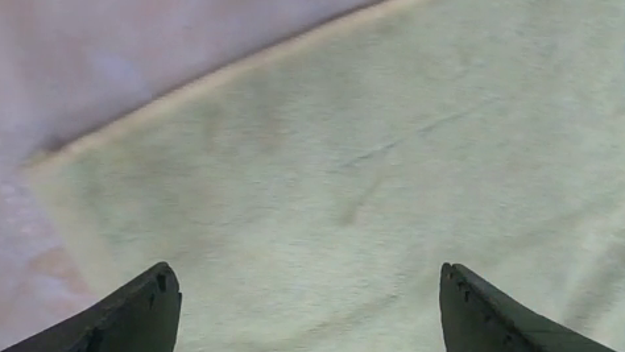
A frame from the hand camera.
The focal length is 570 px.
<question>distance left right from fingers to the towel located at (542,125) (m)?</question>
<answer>0.101 to the right</answer>
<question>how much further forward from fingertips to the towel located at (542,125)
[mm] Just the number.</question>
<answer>105</answer>
